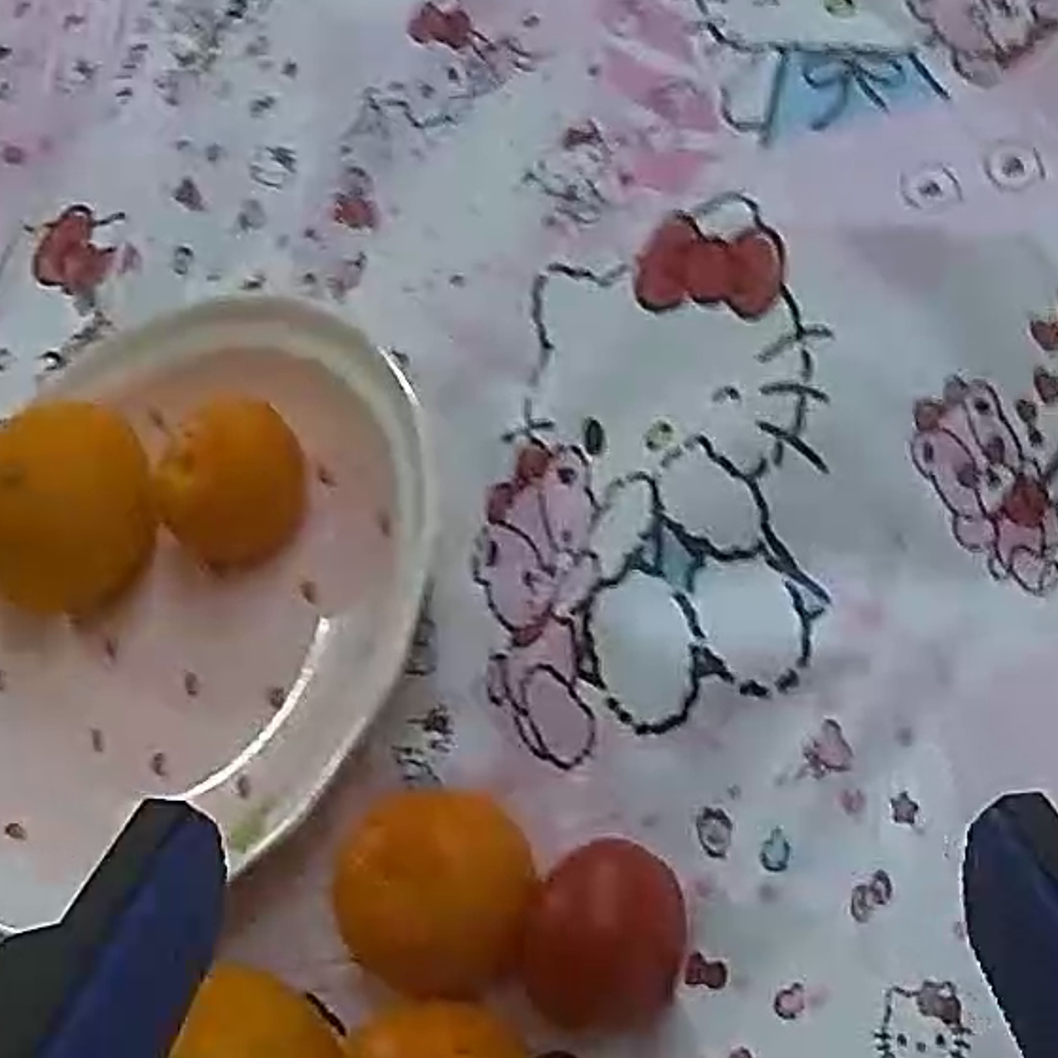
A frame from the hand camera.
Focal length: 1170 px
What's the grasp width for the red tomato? 1.2 inches
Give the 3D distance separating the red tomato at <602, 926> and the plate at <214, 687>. 5.6 inches
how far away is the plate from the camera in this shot 12.0 inches
